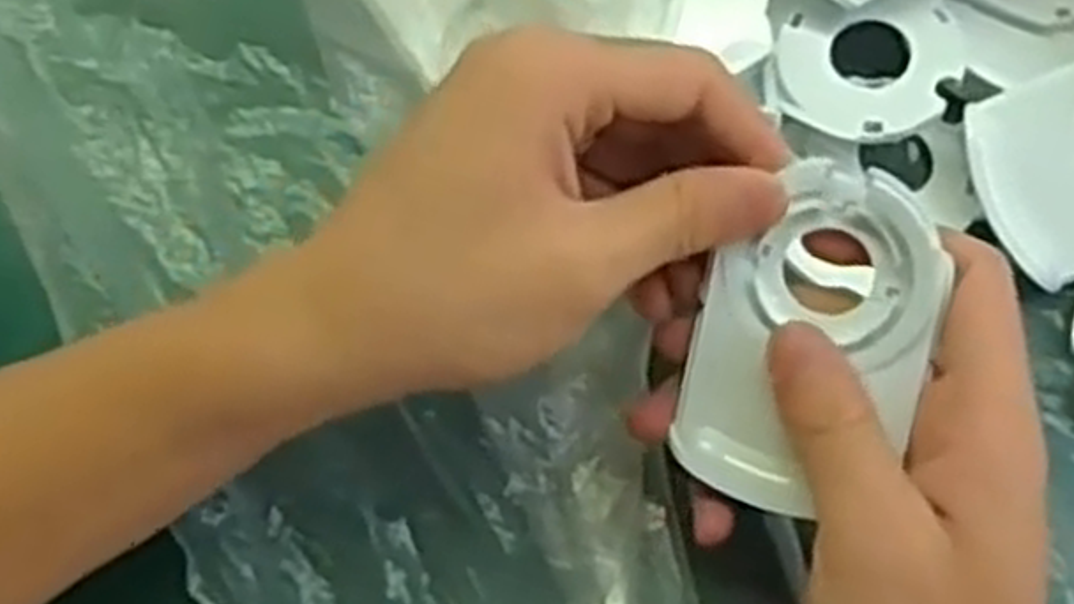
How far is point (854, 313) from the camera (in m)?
0.324
